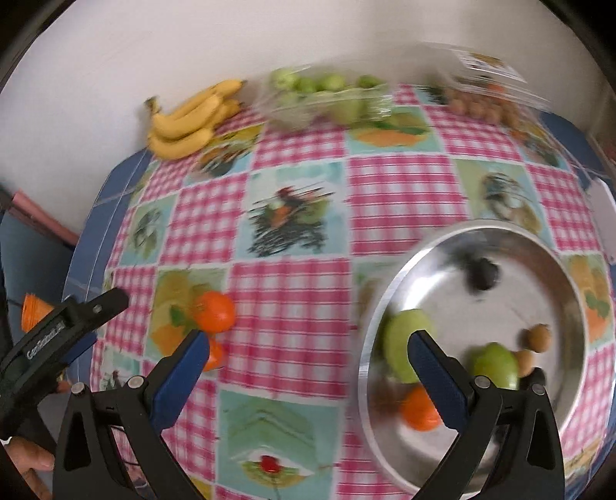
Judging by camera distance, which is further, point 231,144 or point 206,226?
point 231,144

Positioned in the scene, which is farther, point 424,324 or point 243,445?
point 243,445

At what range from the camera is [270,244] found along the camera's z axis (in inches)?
9.28

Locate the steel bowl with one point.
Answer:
(574, 308)

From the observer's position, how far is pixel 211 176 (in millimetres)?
301

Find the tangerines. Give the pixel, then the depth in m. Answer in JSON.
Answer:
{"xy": [214, 312], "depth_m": 0.190}

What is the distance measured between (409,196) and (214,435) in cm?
30.9

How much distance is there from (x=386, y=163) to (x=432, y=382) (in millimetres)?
227

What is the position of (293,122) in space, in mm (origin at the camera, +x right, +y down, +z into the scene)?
(-17, -179, 260)

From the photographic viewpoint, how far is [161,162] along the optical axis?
382 mm

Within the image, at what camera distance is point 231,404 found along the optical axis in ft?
0.60

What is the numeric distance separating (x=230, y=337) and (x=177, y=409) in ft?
0.48

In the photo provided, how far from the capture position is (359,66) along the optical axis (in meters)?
0.27

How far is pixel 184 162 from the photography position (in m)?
0.35

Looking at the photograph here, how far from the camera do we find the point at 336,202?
23.3 centimetres

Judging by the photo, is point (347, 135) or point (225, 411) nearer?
point (225, 411)

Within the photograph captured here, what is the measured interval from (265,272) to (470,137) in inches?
11.97

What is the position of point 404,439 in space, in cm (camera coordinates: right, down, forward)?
(7.7, 13.8, 13.6)

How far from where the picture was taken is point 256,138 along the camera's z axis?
313 millimetres
